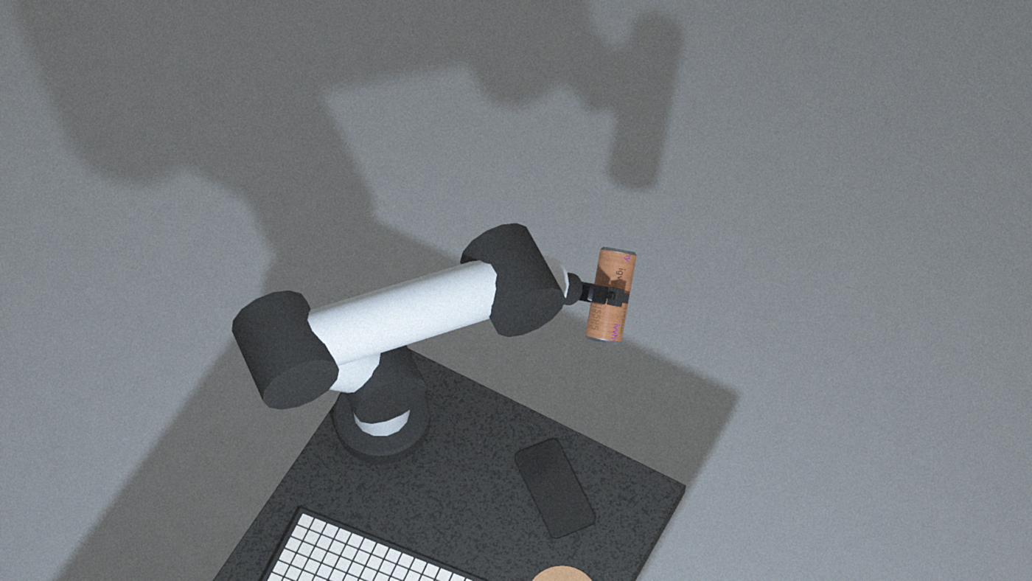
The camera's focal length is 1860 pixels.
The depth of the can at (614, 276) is two hundred sixty-three centimetres.
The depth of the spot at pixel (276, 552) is two hundred fifty-five centimetres.
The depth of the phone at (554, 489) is two hundred sixty centimetres.
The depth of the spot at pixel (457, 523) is two hundred fifty-eight centimetres.
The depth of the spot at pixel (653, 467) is three hundred thirty-two centimetres.
